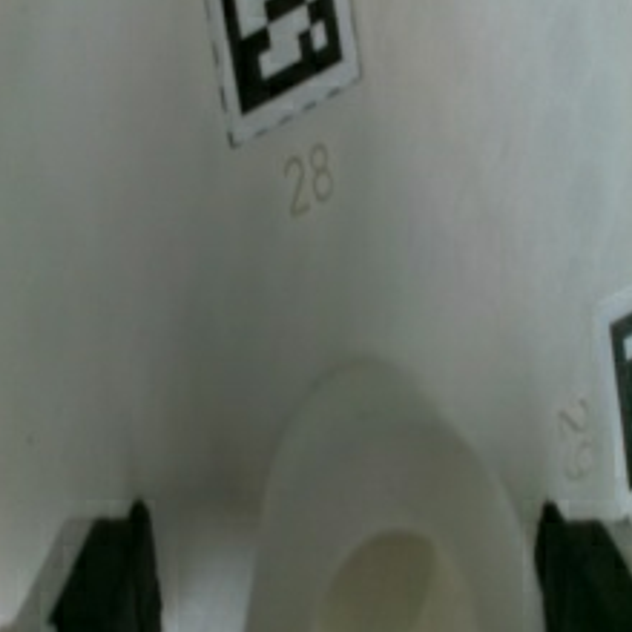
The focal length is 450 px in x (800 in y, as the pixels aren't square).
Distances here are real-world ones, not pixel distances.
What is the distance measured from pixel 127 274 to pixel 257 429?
2.8cm

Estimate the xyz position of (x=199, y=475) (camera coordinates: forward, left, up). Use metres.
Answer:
(0.086, 0.022, -0.017)

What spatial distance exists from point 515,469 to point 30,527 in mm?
92

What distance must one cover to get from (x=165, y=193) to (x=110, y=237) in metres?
0.011

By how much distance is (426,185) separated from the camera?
0.083m

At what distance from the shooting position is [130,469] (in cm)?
8.6

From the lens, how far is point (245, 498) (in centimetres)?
8.7

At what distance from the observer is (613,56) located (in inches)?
3.20

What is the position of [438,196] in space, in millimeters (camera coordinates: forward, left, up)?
(83, -22, 12)

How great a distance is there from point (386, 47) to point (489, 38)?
1.8 centimetres

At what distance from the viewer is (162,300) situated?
0.084 m

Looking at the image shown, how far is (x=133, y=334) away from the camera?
0.084 m

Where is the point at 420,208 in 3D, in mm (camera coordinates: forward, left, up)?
(83, -19, 11)

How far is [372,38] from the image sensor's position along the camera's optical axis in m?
0.080

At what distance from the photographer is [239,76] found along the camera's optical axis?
0.081m

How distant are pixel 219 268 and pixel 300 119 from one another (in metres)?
0.021

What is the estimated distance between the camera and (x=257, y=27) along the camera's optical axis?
0.080 meters

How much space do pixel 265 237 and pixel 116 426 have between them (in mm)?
34
